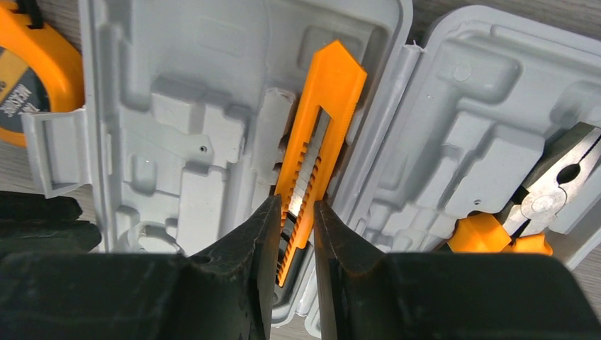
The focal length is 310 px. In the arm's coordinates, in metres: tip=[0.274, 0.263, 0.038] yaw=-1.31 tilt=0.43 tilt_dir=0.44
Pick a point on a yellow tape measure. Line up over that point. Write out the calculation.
Yellow tape measure: at (40, 60)
Where the gripper would land: (297, 198)
Error right in the picture ≈ -0.110 m
Error up in the picture ≈ 0.066 m
Picture right, in the arm's axes = (cos(yaw), sin(yaw)) = (cos(-1.31), sin(-1.31)) = (0.258, -0.966)
Picture up, in the arm's axes = (-sin(yaw), cos(yaw)) = (0.966, 0.258)
Move = error right × picture right + error up × picture up = -0.110 × (0.258, -0.966) + 0.066 × (0.966, 0.258) = (0.035, 0.123) m
Goal = tip + move = (0.274, 0.263) + (0.035, 0.123) = (0.309, 0.386) m
Length of the move = √(0.035² + 0.123²) = 0.128 m
Lined up before the move (within 0.02 m)? 0.128 ≥ 0.02, so no
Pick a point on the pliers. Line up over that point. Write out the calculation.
Pliers: at (507, 230)
Where the gripper would land: (297, 198)
Error right in the picture ≈ 0.106 m
Error up in the picture ≈ -0.013 m
Picture right, in the arm's axes = (cos(yaw), sin(yaw)) = (cos(-1.31), sin(-1.31)) = (0.258, -0.966)
Picture up, in the arm's axes = (-sin(yaw), cos(yaw)) = (0.966, 0.258)
Move = error right × picture right + error up × picture up = 0.106 × (0.258, -0.966) + (-0.013) × (0.966, 0.258) = (0.015, -0.106) m
Goal = tip + move = (0.274, 0.263) + (0.015, -0.106) = (0.289, 0.157) m
Length of the move = √(0.015² + (-0.106)²) = 0.107 m
Lined up before the move (within 0.02 m)? 0.107 ≥ 0.02, so no
